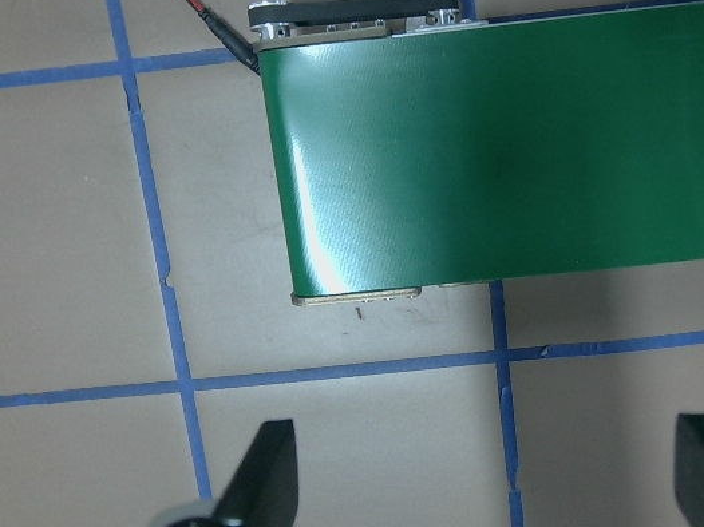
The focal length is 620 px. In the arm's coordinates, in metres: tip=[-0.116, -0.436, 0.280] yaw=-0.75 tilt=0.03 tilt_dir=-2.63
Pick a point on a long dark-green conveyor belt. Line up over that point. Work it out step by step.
Long dark-green conveyor belt: pixel (671, 133)
Going straight down, the gripper lands at: (458, 253)
Gap right in the picture ≈ 0.124 m
Gap up in the picture ≈ 0.069 m
Picture right, in the arm's axes = (cos(yaw), sin(yaw)) = (cos(-0.75), sin(-0.75)) = (0.732, -0.682)
Picture up, in the arm's axes = (-sin(yaw), cos(yaw)) = (0.682, 0.732)
Move = gap right × picture right + gap up × picture up = 0.124 × (0.732, -0.682) + 0.069 × (0.682, 0.732) = (0.138, -0.034) m
New position = tip + move = (-0.116, -0.436) + (0.138, -0.034) = (0.022, -0.470) m
Distance to move = √(0.138² + (-0.034)²) = 0.142 m
Lined up to begin with (within 0.02 m)? 0.142 ≥ 0.02, so no
